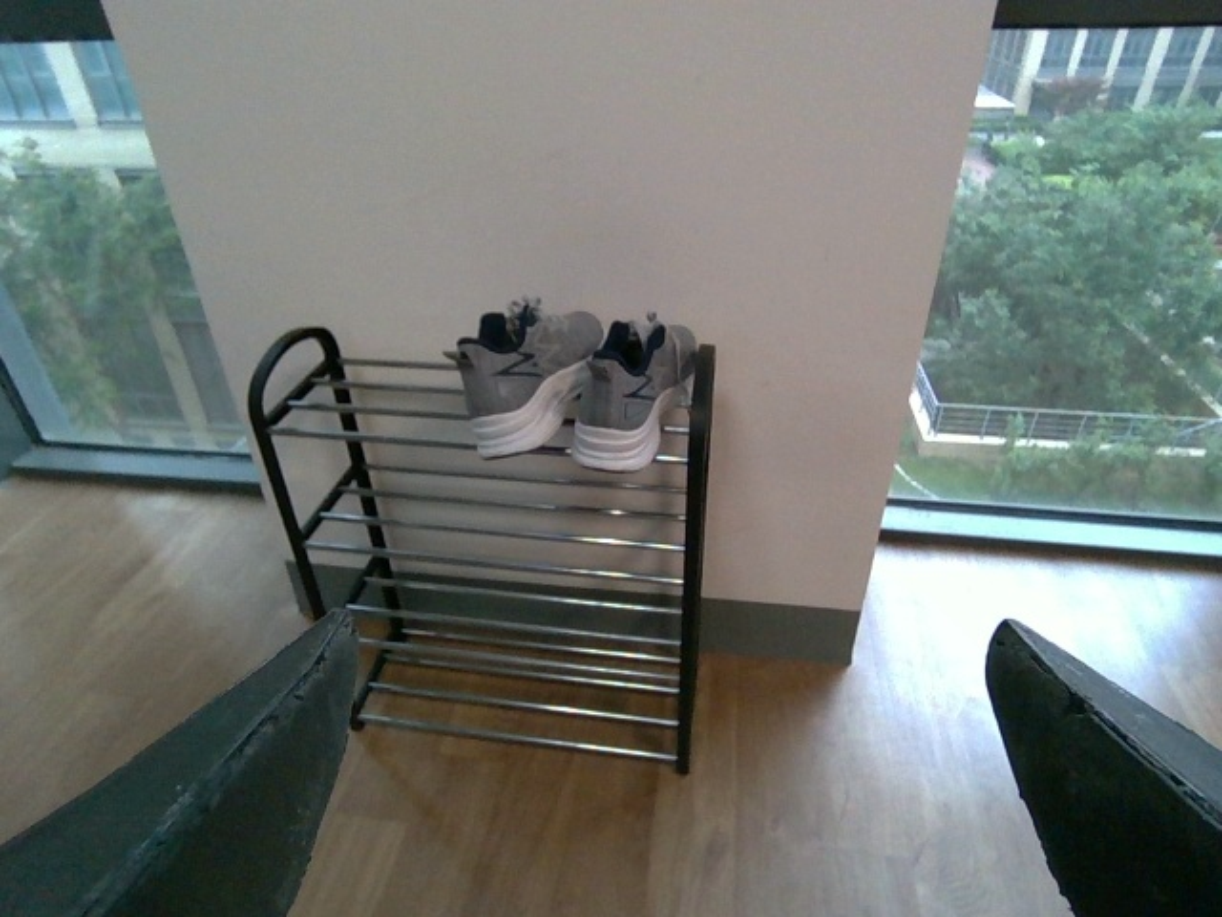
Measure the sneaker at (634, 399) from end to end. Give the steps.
Real size ≈ 15.2 cm
Edge pixels: (617, 470), (655, 318)
Apparent size = √((655 - 617)² + (470 - 318)²) = 157 px
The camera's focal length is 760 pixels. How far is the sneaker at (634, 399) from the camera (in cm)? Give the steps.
Distance = focal length × real size / apparent size = 760 × 15.2 / 157 = 73.6 cm
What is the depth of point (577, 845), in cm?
92.3
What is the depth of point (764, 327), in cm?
74.9
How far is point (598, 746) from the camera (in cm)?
102.9
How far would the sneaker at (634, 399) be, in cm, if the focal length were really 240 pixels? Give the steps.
Distance = focal length × real size / apparent size = 240 × 15.2 / 157 = 23.2 cm
